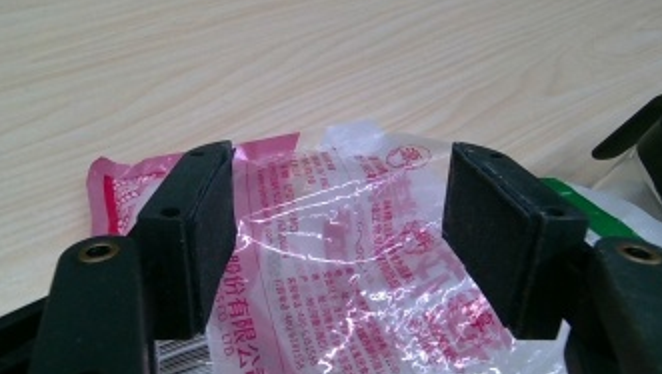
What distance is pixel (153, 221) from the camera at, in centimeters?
Looks like 7.3 centimeters.
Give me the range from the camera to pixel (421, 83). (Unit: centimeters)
It's 30.4 centimeters away.
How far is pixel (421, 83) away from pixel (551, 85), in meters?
It comes to 0.102 meters.
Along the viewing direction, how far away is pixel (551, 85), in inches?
Close to 12.8 inches.
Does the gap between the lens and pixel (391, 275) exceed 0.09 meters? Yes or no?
yes
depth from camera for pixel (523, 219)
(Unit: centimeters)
I'd say 7.9 centimeters.
